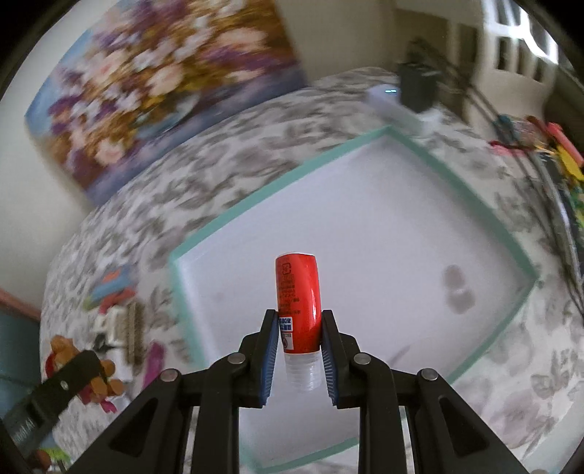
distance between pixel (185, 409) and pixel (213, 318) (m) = 0.149
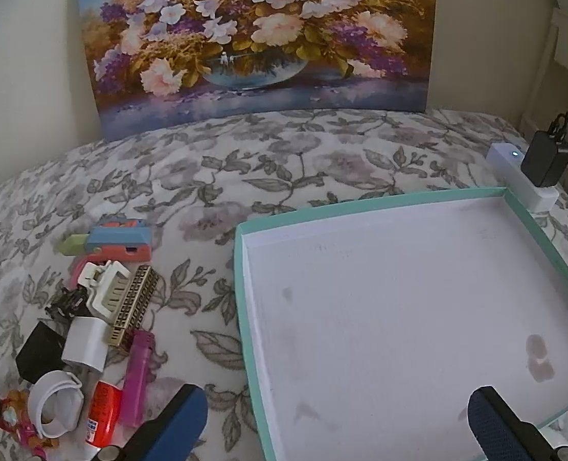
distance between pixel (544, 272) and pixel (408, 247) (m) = 0.149
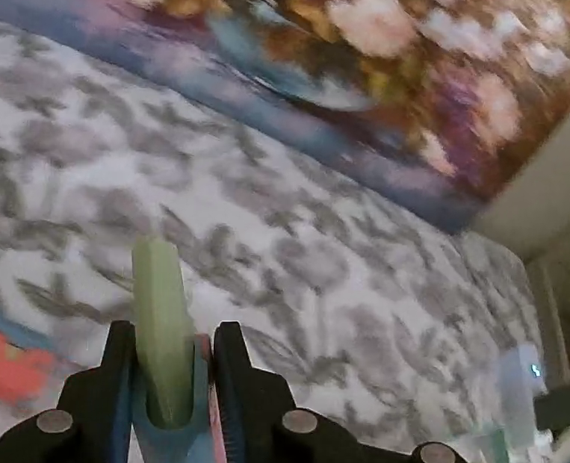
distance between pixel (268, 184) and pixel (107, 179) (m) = 0.140
